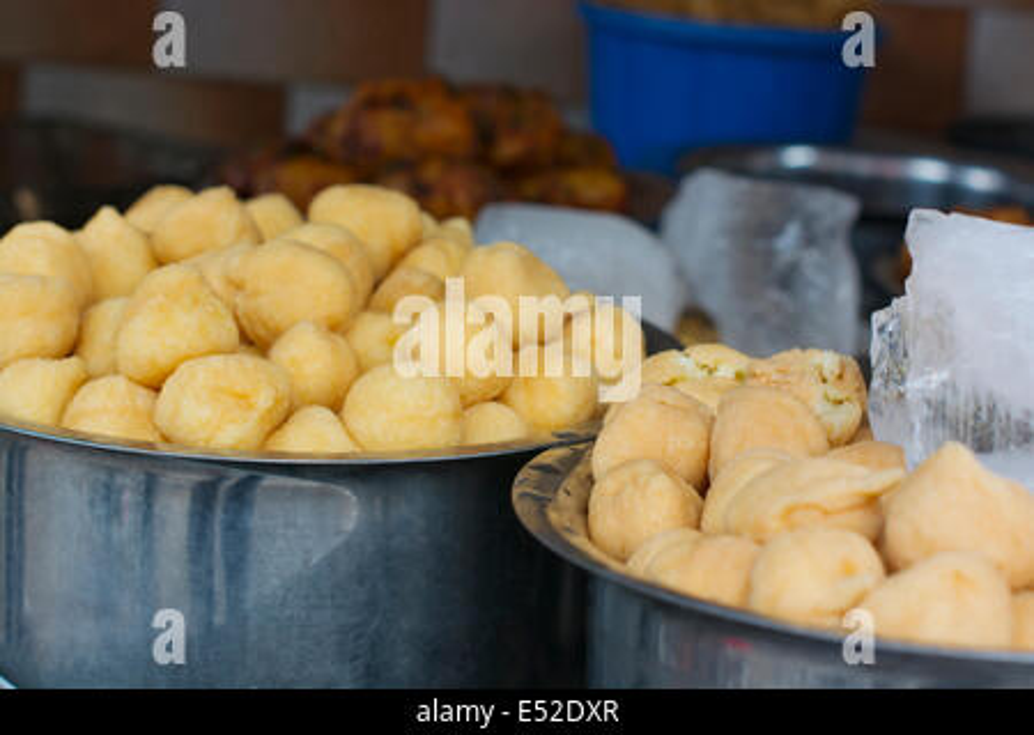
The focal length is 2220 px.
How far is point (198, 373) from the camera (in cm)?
105.6
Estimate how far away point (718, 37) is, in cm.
183.1
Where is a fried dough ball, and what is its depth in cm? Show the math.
Position in the image: (809, 499)
Edges: (724, 513), (899, 481)
Size in the image = √((899 - 724)² + (513 - 481)²) = 178 px
Physical size ≈ 7.3 cm
Distance from the camera = focal length · physical size / size in the image = 2220 · 7.3 / 178 = 91.0 cm
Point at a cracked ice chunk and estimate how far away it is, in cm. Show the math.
Position in the image: (593, 253)
Edges: (485, 207), (685, 295)
Size in the image = √((685 - 485)² + (295 - 207)²) = 219 px
Physical size ≈ 14.4 cm
Distance from the camera = focal length · physical size / size in the image = 2220 · 14.4 / 219 = 146.0 cm
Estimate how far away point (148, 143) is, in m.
2.083
